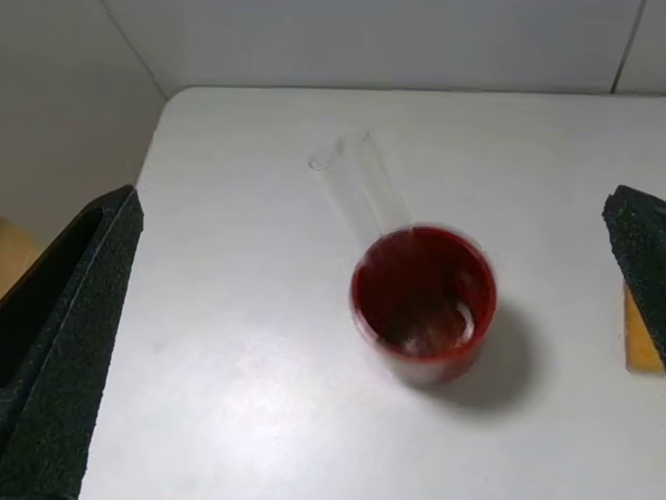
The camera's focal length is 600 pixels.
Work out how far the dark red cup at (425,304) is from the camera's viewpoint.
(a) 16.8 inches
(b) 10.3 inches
a
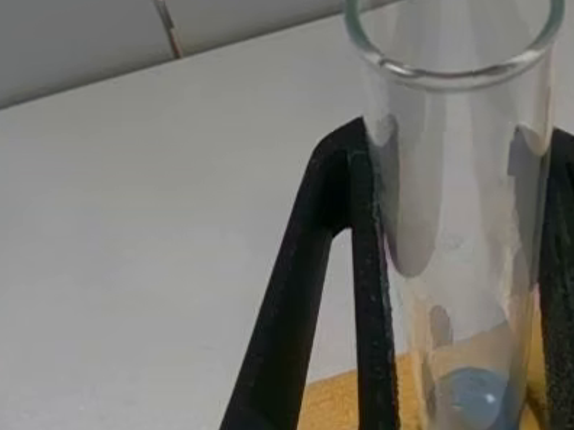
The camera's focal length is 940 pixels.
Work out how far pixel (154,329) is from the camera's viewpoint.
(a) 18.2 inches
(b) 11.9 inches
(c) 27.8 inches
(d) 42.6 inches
b
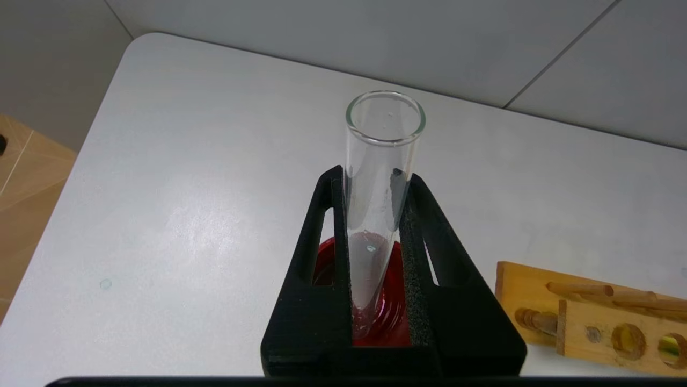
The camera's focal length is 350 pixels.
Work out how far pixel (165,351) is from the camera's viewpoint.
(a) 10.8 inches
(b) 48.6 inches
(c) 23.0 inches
a
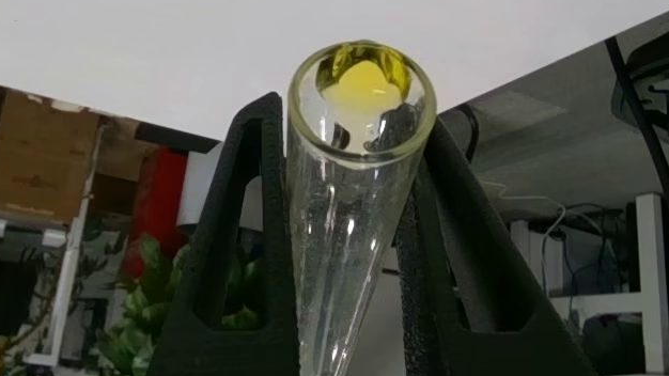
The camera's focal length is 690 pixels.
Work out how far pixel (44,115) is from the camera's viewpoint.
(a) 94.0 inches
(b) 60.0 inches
a
